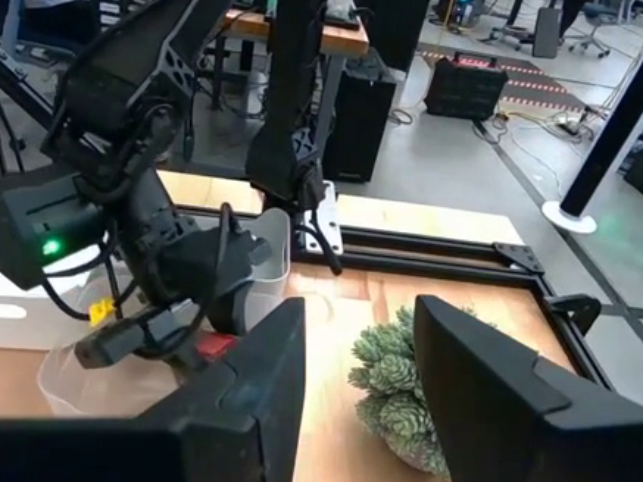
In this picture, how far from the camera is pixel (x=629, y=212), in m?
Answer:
2.892 m
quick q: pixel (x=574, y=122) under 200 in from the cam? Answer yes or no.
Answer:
yes
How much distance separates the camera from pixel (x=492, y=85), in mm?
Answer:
3497 mm
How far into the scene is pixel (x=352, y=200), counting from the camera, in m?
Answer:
0.800 m
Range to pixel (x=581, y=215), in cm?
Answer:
271.3 cm
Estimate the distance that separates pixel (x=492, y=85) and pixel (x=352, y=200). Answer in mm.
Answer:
3132 mm
